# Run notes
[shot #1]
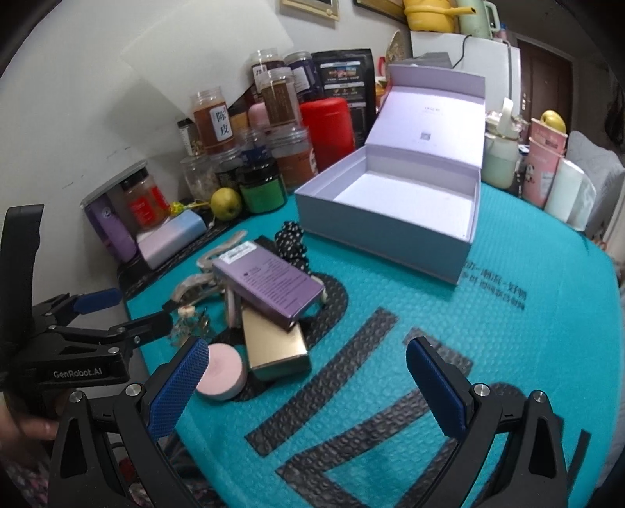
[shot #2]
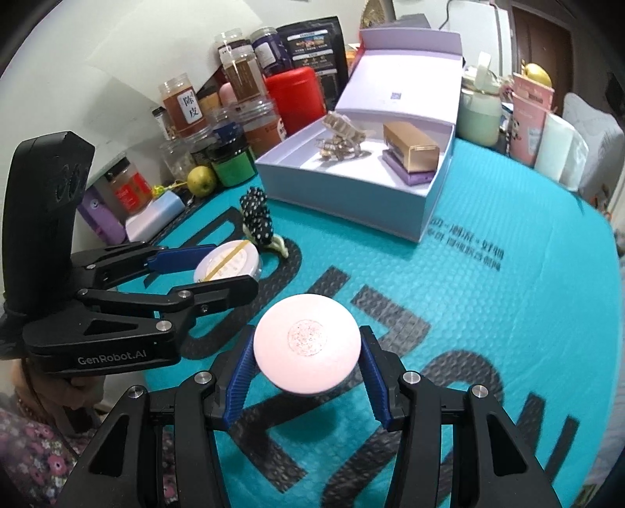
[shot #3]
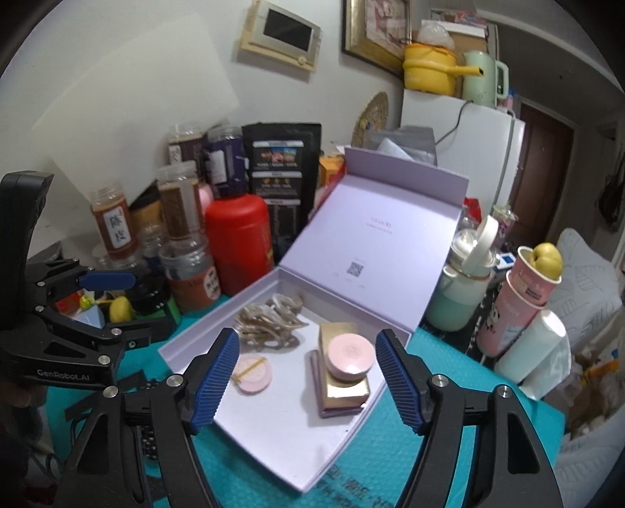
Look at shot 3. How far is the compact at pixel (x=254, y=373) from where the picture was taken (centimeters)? Maybe 26.7 cm.
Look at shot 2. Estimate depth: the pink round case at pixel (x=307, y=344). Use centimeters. About 10.2 cm.
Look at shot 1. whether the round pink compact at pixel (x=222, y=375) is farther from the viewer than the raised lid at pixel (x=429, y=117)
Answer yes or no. no
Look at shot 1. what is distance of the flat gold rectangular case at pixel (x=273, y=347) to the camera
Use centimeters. Approximately 17.3 cm.
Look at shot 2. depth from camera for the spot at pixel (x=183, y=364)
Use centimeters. Around 19.6 cm.
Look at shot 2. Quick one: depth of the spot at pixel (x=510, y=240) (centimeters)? Maybe 19.8 cm.
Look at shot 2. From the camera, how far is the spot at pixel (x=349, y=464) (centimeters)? Roughly 12.3 cm from the viewpoint.
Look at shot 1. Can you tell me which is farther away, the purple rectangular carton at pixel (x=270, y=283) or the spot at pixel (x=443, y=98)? It would be the spot at pixel (x=443, y=98).
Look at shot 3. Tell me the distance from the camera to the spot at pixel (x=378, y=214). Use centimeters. That's 36.2 cm.
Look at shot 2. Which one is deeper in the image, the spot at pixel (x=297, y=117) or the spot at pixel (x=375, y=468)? the spot at pixel (x=297, y=117)
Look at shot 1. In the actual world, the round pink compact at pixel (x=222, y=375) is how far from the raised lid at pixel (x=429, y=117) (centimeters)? Close to 52.4 cm.
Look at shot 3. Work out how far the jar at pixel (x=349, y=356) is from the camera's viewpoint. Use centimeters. Maybe 22.4 cm.
